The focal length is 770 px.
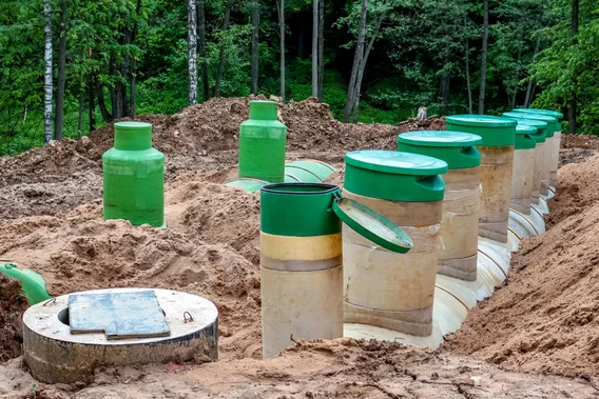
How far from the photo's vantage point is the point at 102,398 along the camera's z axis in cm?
431

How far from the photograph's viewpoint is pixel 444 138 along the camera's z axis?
8.66 meters

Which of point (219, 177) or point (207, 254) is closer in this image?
point (207, 254)

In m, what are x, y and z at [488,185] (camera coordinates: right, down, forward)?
(2.58, -0.19, 10.51)

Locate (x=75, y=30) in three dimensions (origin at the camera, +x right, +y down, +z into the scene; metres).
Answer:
(-6.11, -4.63, 20.93)

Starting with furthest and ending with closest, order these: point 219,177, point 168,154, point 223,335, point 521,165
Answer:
point 168,154 → point 219,177 → point 521,165 → point 223,335

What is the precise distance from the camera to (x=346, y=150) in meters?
21.5

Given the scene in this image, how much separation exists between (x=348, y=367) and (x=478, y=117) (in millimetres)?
7150

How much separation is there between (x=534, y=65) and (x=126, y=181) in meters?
21.3

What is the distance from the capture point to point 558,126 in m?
16.5

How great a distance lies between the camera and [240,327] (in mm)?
7691

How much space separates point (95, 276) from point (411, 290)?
12.1 feet

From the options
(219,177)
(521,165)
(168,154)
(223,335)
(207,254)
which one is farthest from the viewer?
(168,154)

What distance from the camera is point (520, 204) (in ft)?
41.6

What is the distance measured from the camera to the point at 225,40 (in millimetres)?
30050

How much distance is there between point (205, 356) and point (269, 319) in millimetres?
1160

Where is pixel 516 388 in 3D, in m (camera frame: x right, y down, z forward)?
(1.22, 1.07, 4.34)

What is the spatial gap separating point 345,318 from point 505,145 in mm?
4580

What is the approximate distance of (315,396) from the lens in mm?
4357

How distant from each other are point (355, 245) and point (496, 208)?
4502mm

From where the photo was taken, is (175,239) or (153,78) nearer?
(175,239)

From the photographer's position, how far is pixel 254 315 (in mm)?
8101

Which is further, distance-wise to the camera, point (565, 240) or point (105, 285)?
point (565, 240)
